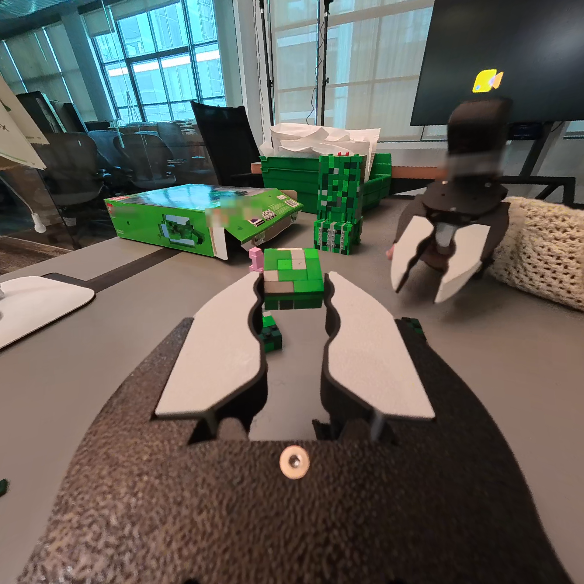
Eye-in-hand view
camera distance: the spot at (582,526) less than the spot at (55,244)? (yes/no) yes
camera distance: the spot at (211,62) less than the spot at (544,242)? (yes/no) no
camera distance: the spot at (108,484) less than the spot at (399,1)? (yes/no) yes
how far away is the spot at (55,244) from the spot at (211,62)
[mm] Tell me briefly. Best guess: 3565 millimetres.
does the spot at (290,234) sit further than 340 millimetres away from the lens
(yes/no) yes
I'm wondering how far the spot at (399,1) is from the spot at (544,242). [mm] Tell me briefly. Looks like 4348 millimetres.
